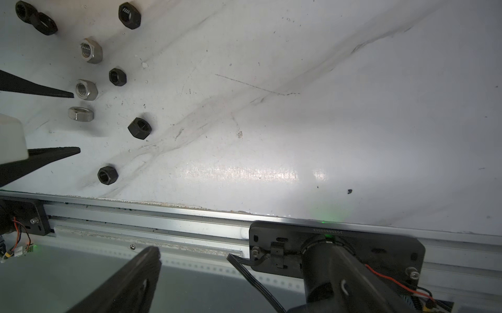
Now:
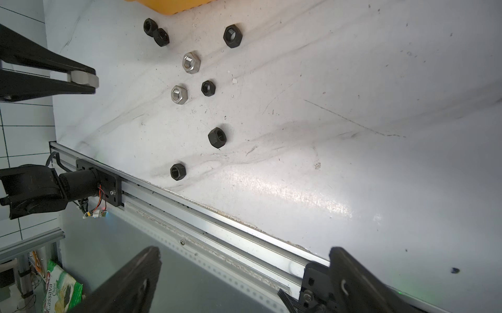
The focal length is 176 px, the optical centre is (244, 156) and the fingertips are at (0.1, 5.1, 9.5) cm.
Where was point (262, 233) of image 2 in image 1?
[207, 211]
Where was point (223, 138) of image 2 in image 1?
[146, 127]
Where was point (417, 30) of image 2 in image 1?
out of view
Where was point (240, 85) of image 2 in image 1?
[152, 68]
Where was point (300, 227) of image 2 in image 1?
[237, 194]
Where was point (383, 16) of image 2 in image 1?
out of view
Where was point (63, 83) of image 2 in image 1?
out of view
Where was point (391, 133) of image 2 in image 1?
[289, 92]
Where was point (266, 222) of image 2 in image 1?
[208, 199]
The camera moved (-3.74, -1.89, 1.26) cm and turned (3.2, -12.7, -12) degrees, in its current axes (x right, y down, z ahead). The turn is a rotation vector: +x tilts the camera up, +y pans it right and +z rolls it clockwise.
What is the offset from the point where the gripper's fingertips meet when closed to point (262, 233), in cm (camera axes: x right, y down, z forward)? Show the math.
Match in image 1: (207, 211)
Lens distortion: small
With the camera's turn undone = (207, 211) rotated by (-3.2, 12.7, 12) degrees = (235, 215)
Shift in x = 235 - 262 = -27 px
Pixels from centre = 235 - 244 = -9 px
Depth = (focal length × move right - pixels from centre × move ahead) / shift = (176 × (-3.74) - (-9) × 1.26) / (-27) = (-658.24 - (-11.34)) / (-27) = -646.9 / (-27) = 24.0 cm
Right of the camera ≈ 2.4 cm
Down from the camera ≈ 9.8 cm
From the fingertips = (right, down, depth) - fingertips = (2.4, 9.8, 24.0) - (0.1, 5.1, 9.5) = (2.3, 4.7, 14.5) cm
Between the fingers? no
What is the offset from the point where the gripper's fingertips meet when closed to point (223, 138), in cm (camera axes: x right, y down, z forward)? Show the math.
Match in image 1: (146, 127)
Lens distortion: small
With the camera's turn undone = (146, 127) rotated by (-3.2, 12.7, 12) degrees = (199, 125)
Shift in x = 199 - 223 = -24 px
Pixels from centre = 199 - 244 = -45 px
Depth = (focal length × move right - pixels from centre × move ahead) / shift = (176 × (-3.74) - (-45) × 1.26) / (-24) = (-658.24 - (-56.7)) / (-24) = -601.54 / (-24) = 25.1 cm
Right of the camera ≈ -3.1 cm
Down from the camera ≈ -2.4 cm
From the fingertips = (right, down, depth) - fingertips = (-3.1, -2.4, 25.1) - (0.1, 5.1, 9.5) = (-3.2, -7.5, 15.6) cm
Between the fingers? no
